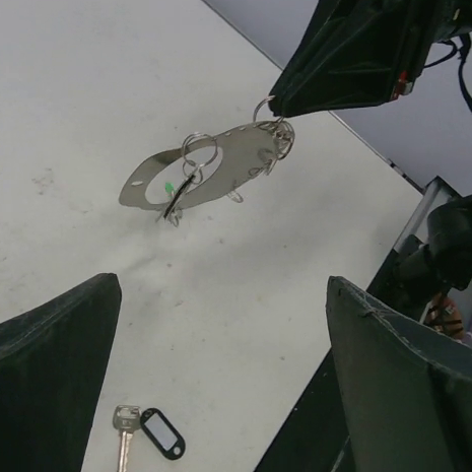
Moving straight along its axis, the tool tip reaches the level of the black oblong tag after 27 mm.
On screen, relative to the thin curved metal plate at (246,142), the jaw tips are lower.
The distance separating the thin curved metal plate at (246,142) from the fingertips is 156 mm.
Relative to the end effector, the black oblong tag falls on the left.
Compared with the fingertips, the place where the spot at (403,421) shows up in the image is lower.
